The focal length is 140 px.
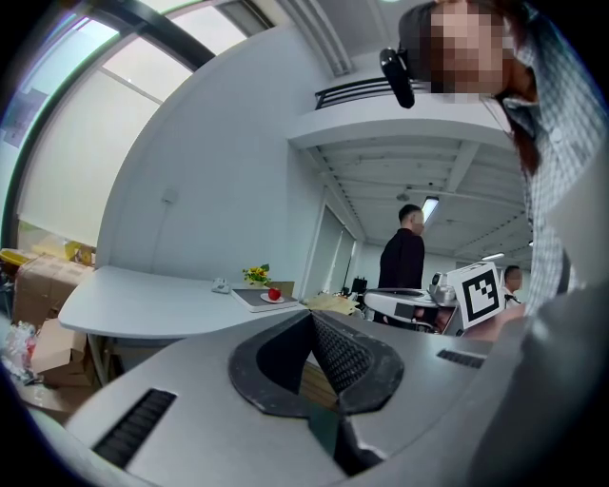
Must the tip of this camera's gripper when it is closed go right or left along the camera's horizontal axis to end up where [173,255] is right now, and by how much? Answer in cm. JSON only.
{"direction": "left", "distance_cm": 91.9}

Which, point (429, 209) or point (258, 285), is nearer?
point (258, 285)

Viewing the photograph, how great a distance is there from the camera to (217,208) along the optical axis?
3.317 ft

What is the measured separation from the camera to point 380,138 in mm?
1406

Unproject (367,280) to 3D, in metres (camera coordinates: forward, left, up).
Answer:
(4.940, -2.237, -1.412)

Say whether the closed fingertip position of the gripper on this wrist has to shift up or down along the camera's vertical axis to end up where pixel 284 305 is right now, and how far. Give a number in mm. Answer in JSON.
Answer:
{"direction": "down", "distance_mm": 346}

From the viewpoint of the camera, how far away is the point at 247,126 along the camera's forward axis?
1.05m

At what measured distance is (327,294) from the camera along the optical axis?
2.81m

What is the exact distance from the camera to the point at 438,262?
3.79 metres

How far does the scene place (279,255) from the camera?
1.72m

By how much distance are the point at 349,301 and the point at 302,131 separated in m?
2.85

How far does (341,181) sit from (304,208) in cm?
106.2

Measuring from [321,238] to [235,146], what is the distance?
7.658 ft

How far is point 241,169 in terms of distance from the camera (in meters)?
1.12

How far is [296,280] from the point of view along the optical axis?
2.11 meters

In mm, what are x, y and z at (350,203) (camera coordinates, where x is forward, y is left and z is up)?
(3237, -1032, 914)

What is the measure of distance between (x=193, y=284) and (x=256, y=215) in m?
0.84

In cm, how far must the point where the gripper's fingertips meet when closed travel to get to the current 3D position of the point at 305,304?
200.9

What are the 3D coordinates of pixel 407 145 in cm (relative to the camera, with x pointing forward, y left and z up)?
(131.8, -121.3, 116.6)

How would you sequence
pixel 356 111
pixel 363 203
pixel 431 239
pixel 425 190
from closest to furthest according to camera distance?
pixel 356 111
pixel 425 190
pixel 363 203
pixel 431 239

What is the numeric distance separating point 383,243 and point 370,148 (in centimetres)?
398.4

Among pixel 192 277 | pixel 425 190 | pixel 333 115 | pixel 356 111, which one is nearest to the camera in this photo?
pixel 192 277

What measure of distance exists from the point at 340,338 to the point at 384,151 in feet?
7.16

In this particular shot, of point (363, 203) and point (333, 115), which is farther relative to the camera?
point (363, 203)

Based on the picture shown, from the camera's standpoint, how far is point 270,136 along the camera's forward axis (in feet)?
4.22

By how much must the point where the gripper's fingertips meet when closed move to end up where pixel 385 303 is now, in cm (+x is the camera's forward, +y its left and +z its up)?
(7.3, -10.7, -3.7)
